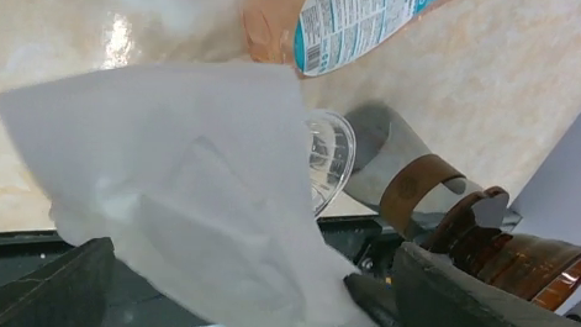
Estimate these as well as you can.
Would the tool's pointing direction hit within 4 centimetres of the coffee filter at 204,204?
Yes.
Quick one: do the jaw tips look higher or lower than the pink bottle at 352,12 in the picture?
Lower.
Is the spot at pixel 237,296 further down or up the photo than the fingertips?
Down.
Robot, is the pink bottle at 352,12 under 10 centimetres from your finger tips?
No.
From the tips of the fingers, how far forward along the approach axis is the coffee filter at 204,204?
0.006 metres.
